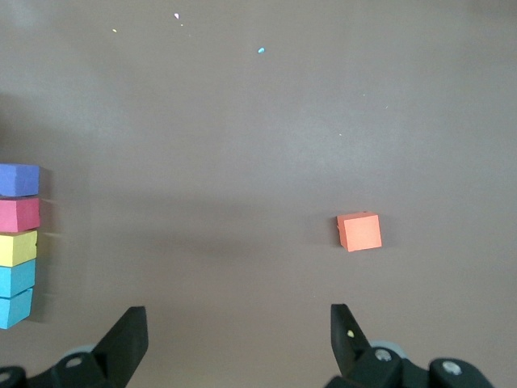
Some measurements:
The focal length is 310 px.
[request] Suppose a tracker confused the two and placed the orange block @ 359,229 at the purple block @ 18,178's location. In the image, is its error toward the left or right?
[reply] left
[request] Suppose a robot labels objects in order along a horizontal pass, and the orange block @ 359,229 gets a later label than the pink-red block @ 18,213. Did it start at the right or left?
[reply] left
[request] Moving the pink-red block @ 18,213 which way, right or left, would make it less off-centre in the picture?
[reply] right
